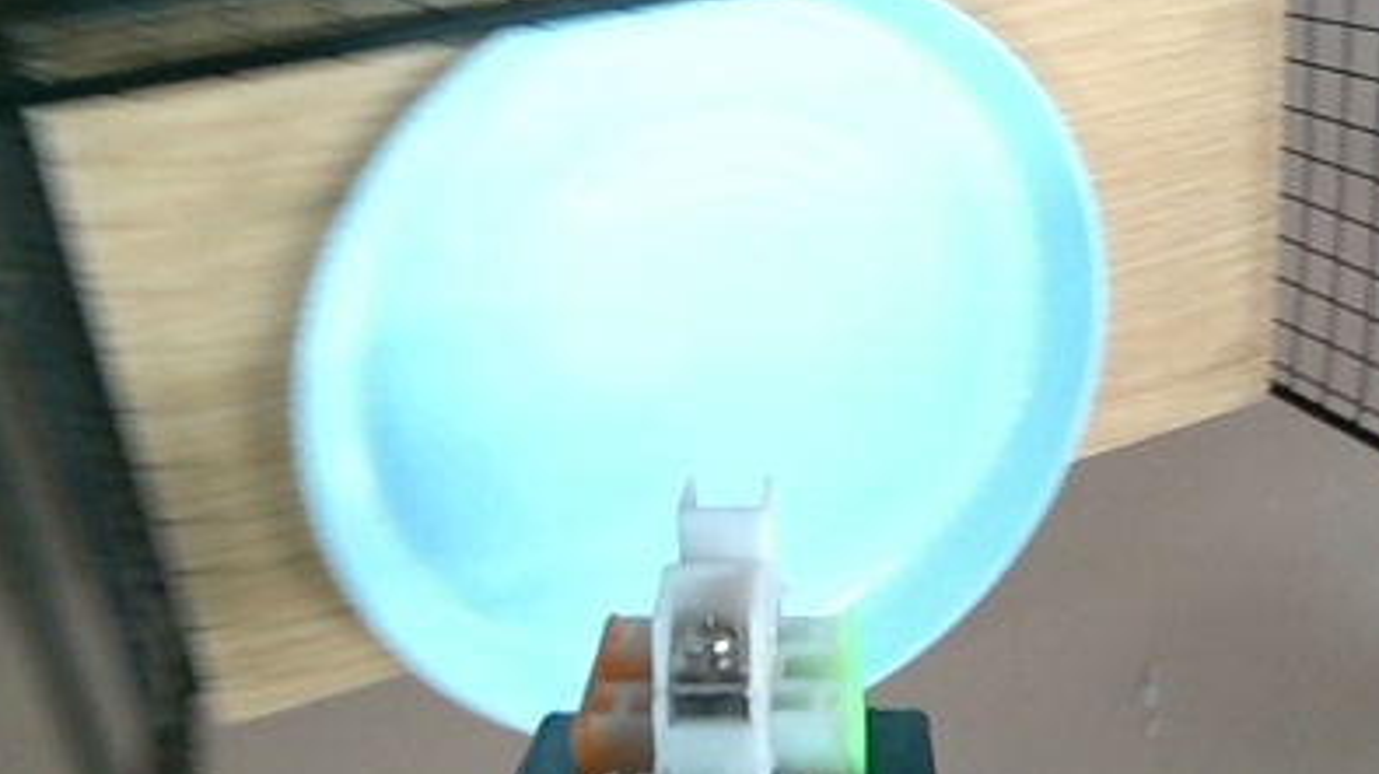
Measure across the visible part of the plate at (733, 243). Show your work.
Real span ≈ 18.8 cm
Opposite edges: (296, 404), (1104, 296)
Apparent span = √((1104 - 296)² + (404 - 296)²) = 815 px
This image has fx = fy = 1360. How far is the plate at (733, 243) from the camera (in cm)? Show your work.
Distance = focal length · real span / apparent span = 1360 · 18.8 / 815 = 31.4 cm
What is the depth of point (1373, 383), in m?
0.655
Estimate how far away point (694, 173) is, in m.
0.303
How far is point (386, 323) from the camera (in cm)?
28.2
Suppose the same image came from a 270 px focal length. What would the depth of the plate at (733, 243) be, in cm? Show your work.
Distance = focal length · real span / apparent span = 270 · 18.8 / 815 = 6.2 cm
